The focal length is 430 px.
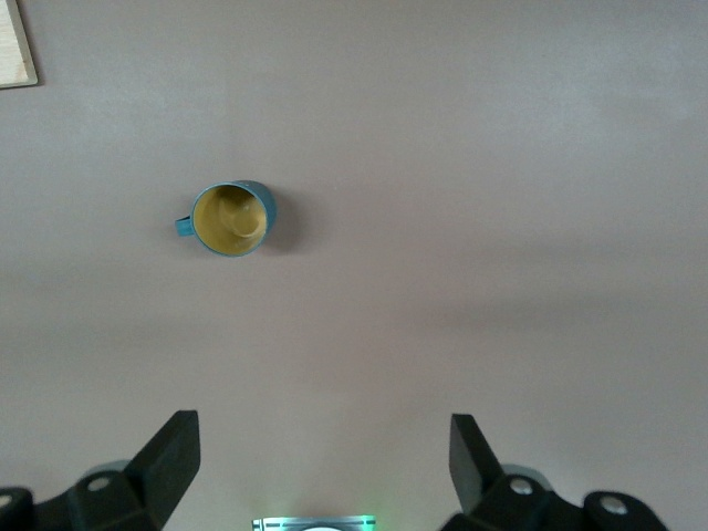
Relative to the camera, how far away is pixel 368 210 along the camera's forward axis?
1.825 feet

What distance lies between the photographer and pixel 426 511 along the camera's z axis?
2.246 feet

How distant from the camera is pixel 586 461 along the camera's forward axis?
0.666 m

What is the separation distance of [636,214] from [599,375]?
0.239 metres

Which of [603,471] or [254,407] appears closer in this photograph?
[254,407]

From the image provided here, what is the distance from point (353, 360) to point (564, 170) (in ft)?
1.244

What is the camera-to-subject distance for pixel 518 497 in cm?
10.0

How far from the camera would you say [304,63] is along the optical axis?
1.666 feet

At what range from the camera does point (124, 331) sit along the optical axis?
0.594 m

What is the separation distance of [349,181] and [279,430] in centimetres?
38.1

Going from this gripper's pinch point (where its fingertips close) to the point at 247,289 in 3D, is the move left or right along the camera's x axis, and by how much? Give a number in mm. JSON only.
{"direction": "left", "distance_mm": 138}

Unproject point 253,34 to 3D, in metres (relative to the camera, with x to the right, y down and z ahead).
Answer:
(-0.121, -0.273, 0.498)

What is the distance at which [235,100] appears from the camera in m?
0.517

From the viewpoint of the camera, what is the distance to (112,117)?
20.45 inches

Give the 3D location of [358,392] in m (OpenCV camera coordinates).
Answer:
(0.003, 0.182, 0.625)

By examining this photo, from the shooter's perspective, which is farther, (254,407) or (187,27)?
(254,407)

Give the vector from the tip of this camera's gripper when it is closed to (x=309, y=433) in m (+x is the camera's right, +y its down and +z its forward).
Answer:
(-0.061, 0.190, 0.478)

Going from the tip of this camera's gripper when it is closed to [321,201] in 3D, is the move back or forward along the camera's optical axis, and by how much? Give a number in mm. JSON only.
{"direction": "forward", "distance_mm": 388}

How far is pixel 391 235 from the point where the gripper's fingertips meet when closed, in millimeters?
418

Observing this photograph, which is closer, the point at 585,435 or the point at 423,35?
the point at 423,35

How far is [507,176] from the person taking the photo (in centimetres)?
54.8

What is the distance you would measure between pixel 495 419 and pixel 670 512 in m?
0.353

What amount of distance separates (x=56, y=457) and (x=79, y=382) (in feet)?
0.454

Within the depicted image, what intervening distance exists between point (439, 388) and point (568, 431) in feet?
0.712

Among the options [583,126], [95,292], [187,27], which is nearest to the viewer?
[187,27]

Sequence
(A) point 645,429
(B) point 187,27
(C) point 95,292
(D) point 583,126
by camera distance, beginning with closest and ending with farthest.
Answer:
(B) point 187,27 < (D) point 583,126 < (C) point 95,292 < (A) point 645,429

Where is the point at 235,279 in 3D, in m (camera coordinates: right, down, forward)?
(-0.164, 0.016, 0.577)
